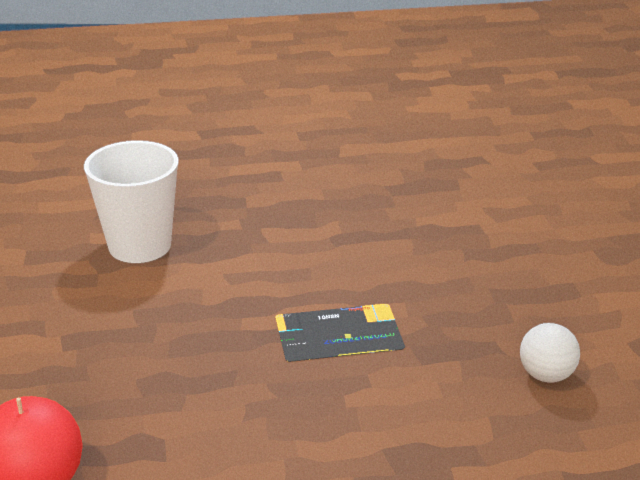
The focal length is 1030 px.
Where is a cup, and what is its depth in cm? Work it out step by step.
Position in the image: (136, 205)
Edge pixels: (131, 141), (131, 262)
Size in pixels = 262 − 141 = 121 px
True size ≈ 9.7 cm
Depth = focal length × true size ÷ size in pixels = 1030 × 9.7 ÷ 121 = 82.6 cm
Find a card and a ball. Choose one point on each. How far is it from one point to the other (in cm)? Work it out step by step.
Card: pixel (338, 332), depth ≈ 74.5 cm
Ball: pixel (550, 352), depth ≈ 67.8 cm
Offset across the image ≈ 13.9 cm
Depth offset = 74.5 − 67.8 = 6.7 cm
Distance = √(offset across the image² + depth offset²) = √(13.9² + 6.7²) = 15.4 cm
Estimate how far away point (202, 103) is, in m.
1.060
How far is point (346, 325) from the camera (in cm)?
75.2
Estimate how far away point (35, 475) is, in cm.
57.9
